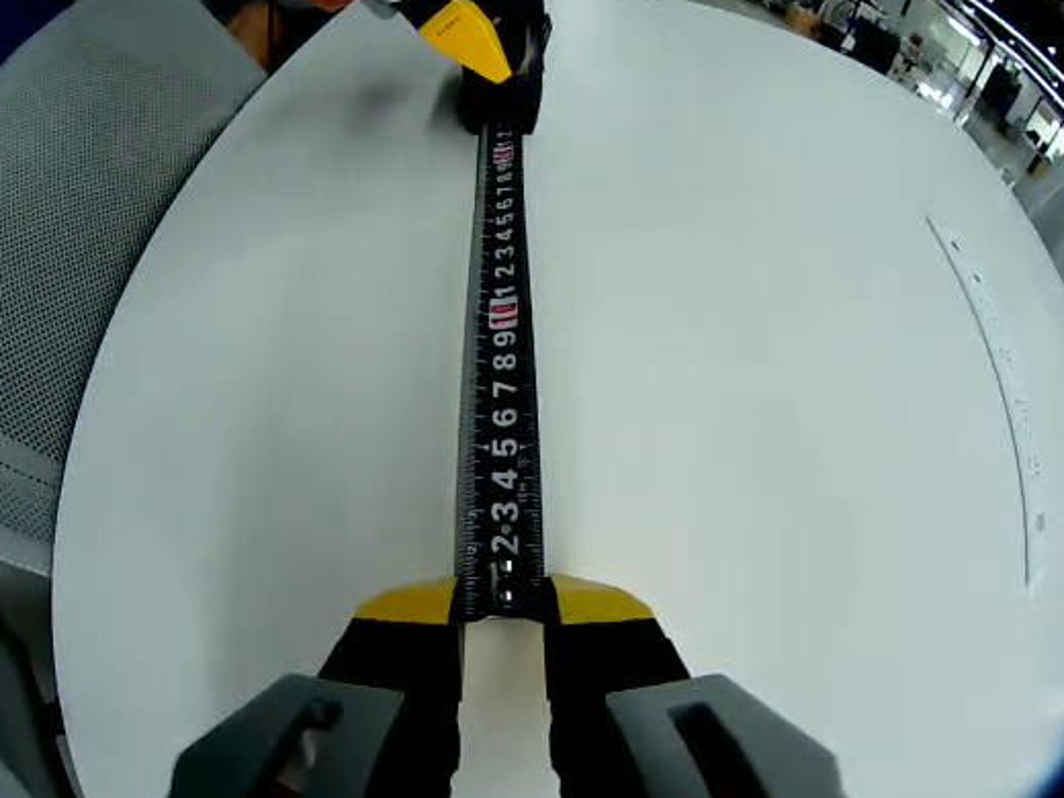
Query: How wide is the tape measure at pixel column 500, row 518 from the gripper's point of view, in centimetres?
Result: approximately 2 centimeters
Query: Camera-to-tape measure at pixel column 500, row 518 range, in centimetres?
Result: approximately 12 centimeters
